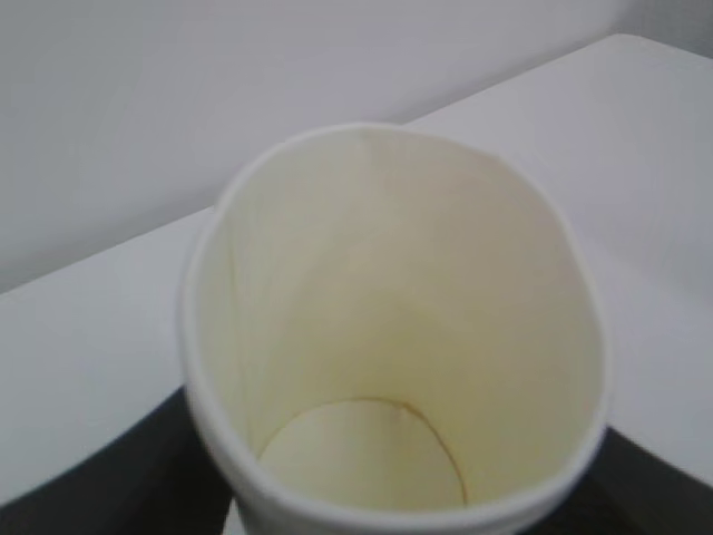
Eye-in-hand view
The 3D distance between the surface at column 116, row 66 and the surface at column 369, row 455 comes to 9.6 in.
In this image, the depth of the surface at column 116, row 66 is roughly 11.4 in.
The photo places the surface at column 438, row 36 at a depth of 18.4 in.
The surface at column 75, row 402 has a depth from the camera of 10.0 in.
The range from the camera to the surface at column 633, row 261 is 14.1 in.
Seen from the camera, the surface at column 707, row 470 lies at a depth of 9.7 in.
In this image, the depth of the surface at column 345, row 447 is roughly 6.1 in.
